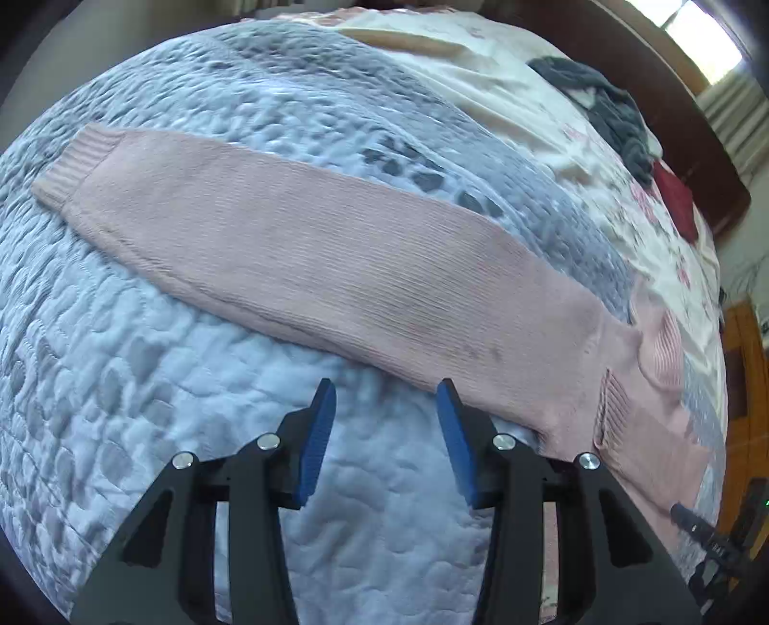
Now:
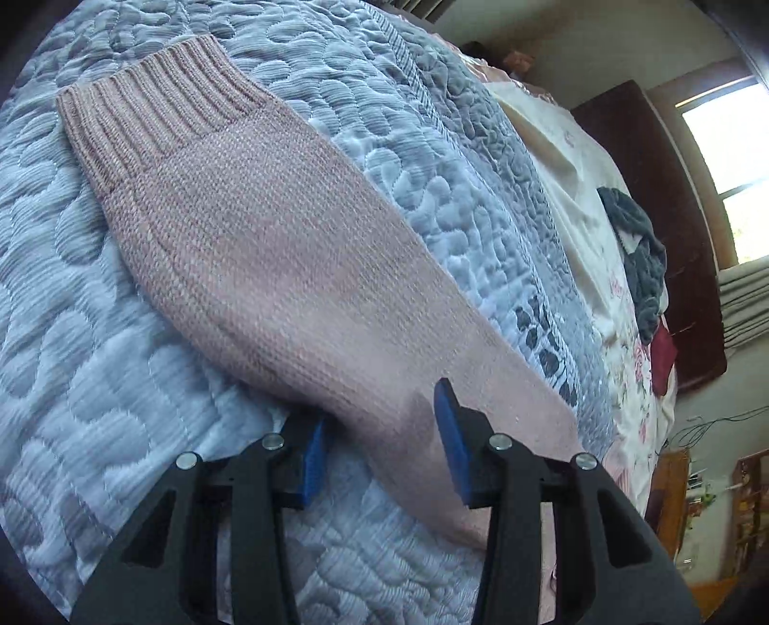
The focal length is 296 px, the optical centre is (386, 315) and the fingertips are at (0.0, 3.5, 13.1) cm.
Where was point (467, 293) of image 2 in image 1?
[292, 157]
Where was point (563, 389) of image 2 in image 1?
[463, 199]
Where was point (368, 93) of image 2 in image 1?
[186, 90]
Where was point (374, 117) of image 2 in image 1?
[190, 101]
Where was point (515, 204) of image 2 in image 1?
[371, 90]
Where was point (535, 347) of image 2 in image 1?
[400, 173]
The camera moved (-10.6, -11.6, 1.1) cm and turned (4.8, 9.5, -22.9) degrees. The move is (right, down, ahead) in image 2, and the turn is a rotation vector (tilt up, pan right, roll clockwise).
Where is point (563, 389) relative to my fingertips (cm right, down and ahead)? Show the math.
Same point in image 1: (463, 199)
Lens distortion: too large to triangulate
Depth ≈ 23.1 cm
Right of the camera ≈ 16.3 cm
Down from the camera ≈ 6.7 cm
From the fingertips = (right, down, depth) - fingertips = (16.3, 6.7, 23.1) - (0.0, 3.5, 13.1) = (16.3, 3.2, 10.0) cm
Would closing now pinch that exact spot? no
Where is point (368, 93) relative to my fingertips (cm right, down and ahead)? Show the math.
Same point in image 1: (186, 90)
Lens distortion: too large to triangulate
Depth ≈ 15.6 cm
Right of the camera ≈ -1.2 cm
Down from the camera ≈ -14.9 cm
From the fingertips = (right, down, depth) - fingertips = (-1.2, -14.9, 15.6) - (0.0, 3.5, 13.1) = (-1.2, -18.4, 2.5) cm
Would closing now pinch that exact spot? no
